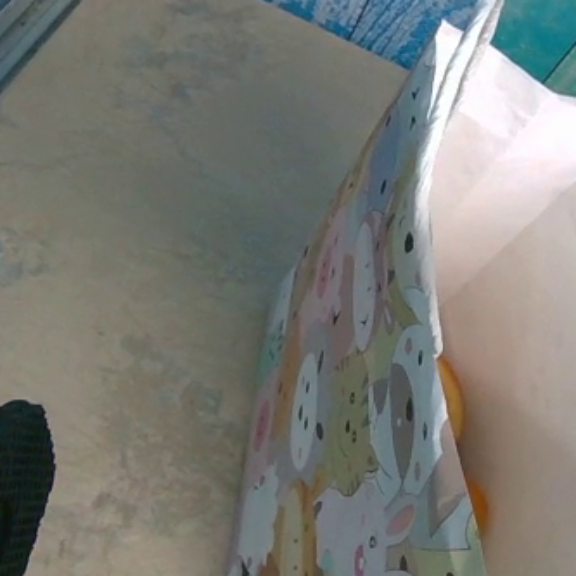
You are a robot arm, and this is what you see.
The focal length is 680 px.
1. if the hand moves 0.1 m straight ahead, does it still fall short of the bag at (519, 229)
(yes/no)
yes
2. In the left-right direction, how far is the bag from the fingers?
My estimate is 0.090 m to the right.
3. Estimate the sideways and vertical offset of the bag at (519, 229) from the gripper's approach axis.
Move 0.090 m to the right and 0.111 m down.
